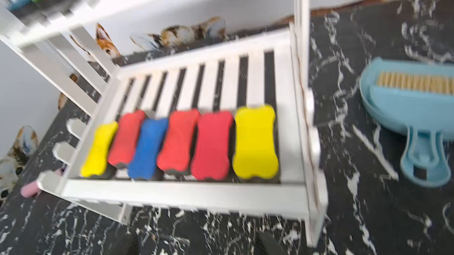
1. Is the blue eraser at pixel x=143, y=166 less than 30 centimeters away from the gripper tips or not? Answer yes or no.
yes
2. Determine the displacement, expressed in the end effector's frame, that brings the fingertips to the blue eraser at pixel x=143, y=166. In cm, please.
left 5.9 centimeters, down 6.3 centimeters, forward 12.9 centimeters
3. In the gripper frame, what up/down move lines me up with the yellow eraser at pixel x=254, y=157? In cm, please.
down 3.1 centimeters
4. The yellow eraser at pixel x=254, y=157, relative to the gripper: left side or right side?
right
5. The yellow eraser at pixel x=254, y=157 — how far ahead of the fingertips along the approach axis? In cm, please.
9.9 centimeters
